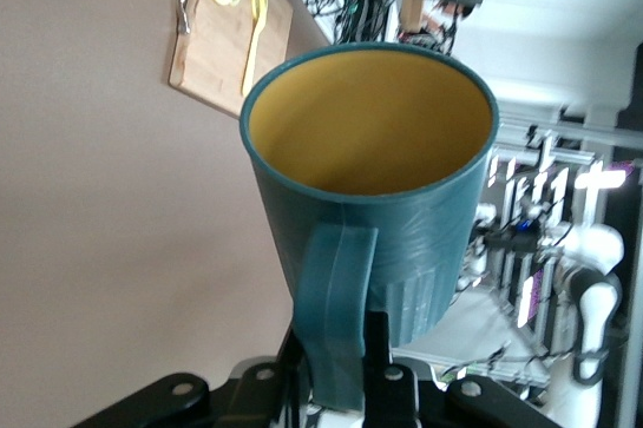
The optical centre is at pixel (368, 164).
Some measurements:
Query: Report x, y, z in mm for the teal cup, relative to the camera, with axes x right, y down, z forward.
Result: (0, -11, 186)
